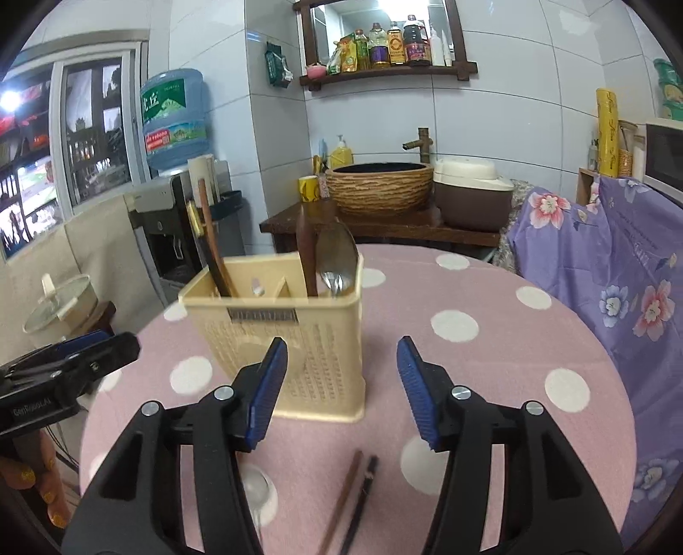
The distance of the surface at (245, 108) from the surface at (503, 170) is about 105.2 cm.
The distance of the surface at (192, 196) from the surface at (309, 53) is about 85.5 cm.
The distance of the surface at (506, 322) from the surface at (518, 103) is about 99.8 cm.
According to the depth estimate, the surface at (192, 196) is 75.5 cm from the camera.
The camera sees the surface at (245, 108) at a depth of 75.5 cm.
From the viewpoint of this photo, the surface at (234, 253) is 102.7 cm away.
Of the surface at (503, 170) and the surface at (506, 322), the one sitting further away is the surface at (503, 170).
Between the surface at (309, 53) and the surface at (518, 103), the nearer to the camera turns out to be the surface at (518, 103).
